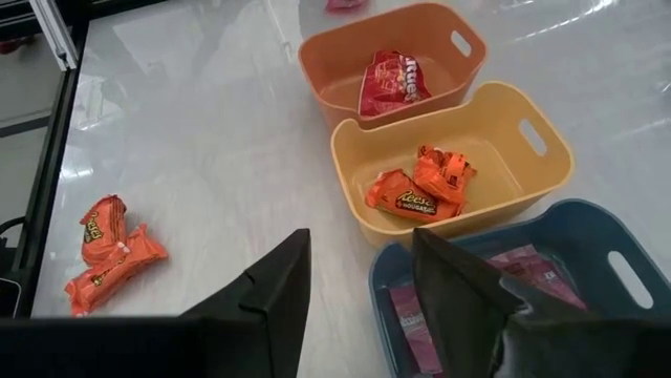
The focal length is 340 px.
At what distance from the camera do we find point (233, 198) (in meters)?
0.308

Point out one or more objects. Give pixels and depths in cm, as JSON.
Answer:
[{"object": "grey tray", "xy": [587, 264], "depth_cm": 22.3}, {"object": "orange tray", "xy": [342, 65], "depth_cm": 35.2}, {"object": "yellow tray", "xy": [505, 162], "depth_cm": 28.7}]

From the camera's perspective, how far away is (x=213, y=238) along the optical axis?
0.289m

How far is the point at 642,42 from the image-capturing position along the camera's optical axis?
1.174 ft

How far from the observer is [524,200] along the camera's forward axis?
0.703 ft

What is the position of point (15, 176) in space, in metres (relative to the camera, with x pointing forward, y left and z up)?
(0.350, 0.330, 0.012)

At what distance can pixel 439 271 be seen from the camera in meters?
0.087

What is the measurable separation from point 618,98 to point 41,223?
55.7 cm

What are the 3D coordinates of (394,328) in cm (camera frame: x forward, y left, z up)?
(22.7, -4.0, -9.3)

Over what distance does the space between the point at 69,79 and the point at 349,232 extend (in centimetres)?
41.1

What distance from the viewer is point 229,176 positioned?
1.053 ft

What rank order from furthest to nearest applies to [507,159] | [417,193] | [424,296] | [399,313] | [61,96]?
1. [61,96]
2. [507,159]
3. [417,193]
4. [399,313]
5. [424,296]

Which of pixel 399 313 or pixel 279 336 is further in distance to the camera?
pixel 399 313

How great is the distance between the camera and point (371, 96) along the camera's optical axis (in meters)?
0.337

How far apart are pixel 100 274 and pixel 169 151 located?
13.5 cm

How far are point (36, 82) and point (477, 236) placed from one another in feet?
1.782

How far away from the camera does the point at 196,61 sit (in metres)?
0.418

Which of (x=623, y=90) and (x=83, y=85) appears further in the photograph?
(x=83, y=85)
